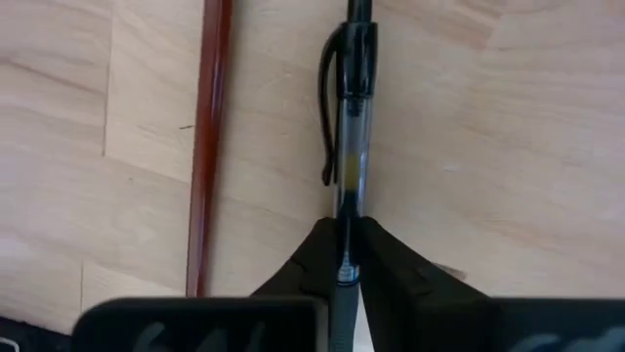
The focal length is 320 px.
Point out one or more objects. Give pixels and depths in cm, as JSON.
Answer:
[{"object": "dark pen", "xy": [349, 147], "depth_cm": 9.1}, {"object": "red-brown pencil", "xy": [208, 137], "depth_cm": 10.2}]

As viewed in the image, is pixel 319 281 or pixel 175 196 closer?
pixel 319 281

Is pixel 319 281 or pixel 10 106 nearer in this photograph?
pixel 319 281

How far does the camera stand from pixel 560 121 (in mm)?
95

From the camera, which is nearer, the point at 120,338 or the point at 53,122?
the point at 120,338

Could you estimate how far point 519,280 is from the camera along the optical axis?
0.371ft

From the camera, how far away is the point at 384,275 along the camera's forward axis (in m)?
0.071

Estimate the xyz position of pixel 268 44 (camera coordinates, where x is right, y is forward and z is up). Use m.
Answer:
(-0.014, 0.096, 0.040)

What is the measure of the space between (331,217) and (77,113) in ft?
0.302

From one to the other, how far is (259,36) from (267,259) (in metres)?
0.078

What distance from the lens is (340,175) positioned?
0.095m

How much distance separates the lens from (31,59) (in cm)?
9.8

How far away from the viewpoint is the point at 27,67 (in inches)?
3.91

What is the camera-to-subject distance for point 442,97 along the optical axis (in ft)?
0.308

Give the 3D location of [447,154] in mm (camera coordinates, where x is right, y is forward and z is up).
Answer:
(42, 99, 7)

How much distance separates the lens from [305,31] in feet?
0.310

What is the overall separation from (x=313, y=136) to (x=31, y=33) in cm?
9.1
